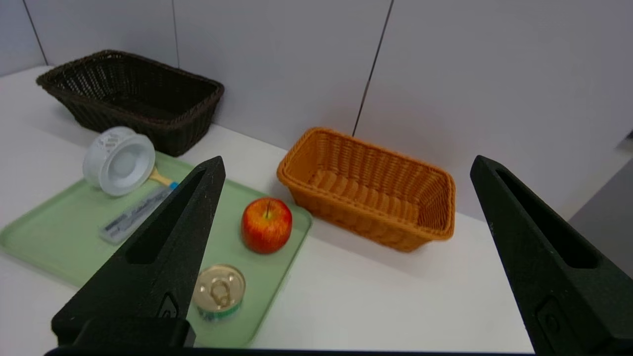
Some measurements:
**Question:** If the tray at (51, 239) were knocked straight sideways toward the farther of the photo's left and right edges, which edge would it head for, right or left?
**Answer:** Right

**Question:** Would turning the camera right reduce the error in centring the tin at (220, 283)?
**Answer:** No

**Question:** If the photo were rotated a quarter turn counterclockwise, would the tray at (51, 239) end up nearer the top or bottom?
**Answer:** Bottom

